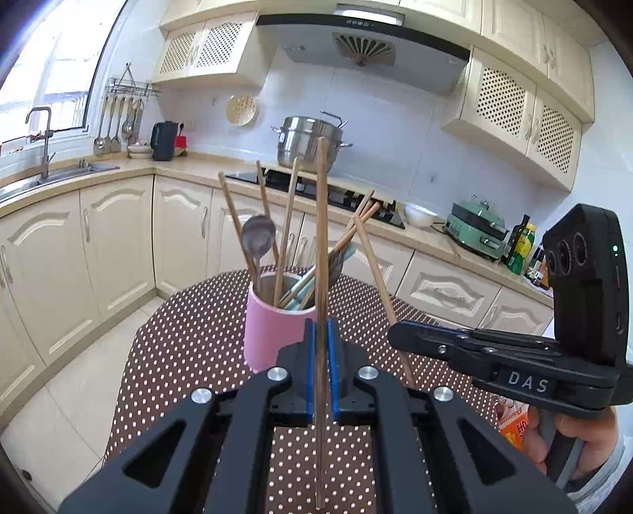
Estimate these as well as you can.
(1) Estimate how far from the lens pixel (451, 126) is. Tell me briefly.
Solution: Around 926 mm.
(2) Depth of pixel (184, 225) from the viewer? Tell me briefly.
Solution: 991 mm.
(3) How far does the camera sit from the steel pot? Answer in a sentence. (Use 'unknown' if it's out of view.)
Solution: I'd estimate 934 mm.
(4) Give the pixel coordinates of a dark wooden chopstick. (Use 'unknown' if it's out of view.)
Solution: (322, 245)
(5) At which pixel can you see a pink utensil holder, and how far away, in mm? (Use 'unknown' if it's out of view.)
Solution: (272, 331), 241 mm
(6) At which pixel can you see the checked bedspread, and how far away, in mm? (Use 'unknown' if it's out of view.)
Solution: unknown
